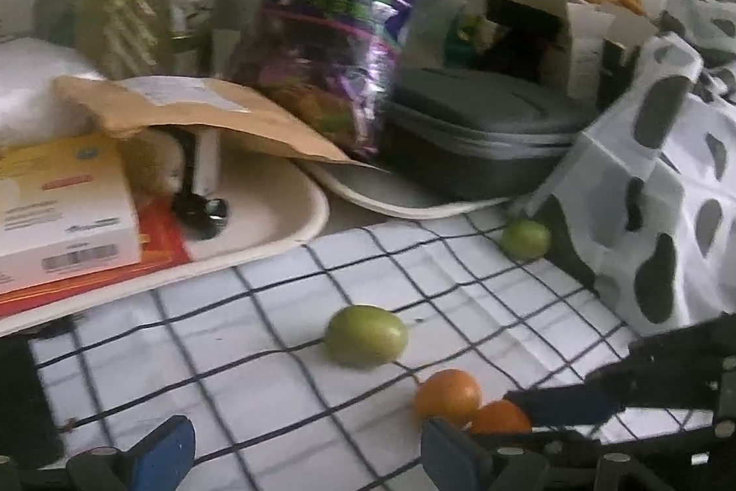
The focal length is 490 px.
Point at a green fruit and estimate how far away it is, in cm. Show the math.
Pixel: (365, 336)
Edges: (324, 336), (408, 336)
Size in the image = 408 − 324 = 84 px
Actual size ≈ 4.0 cm
Depth = focal length × actual size ÷ size in the image = 490 × 4.0 ÷ 84 = 23.3 cm
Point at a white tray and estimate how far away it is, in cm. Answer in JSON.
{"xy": [278, 209], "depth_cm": 31.0}
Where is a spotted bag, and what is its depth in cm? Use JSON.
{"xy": [693, 203], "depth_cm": 27.5}
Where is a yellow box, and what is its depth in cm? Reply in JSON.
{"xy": [51, 212], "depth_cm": 23.3}
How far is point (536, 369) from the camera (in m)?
0.249
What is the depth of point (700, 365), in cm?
14.0
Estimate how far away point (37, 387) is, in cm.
19.3
